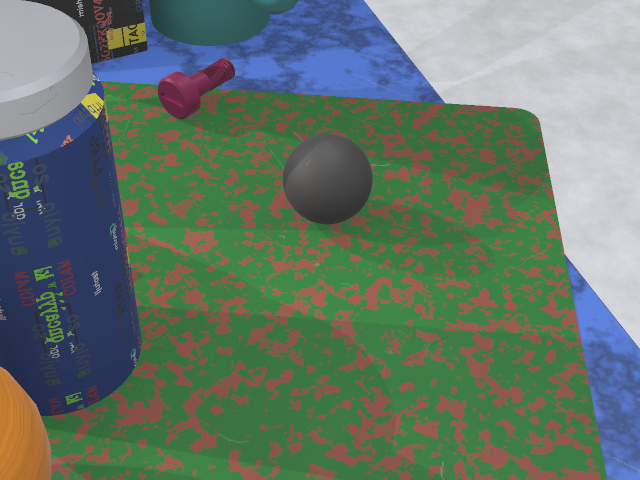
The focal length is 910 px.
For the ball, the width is 1.5 inches.
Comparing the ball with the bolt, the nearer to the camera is the ball.
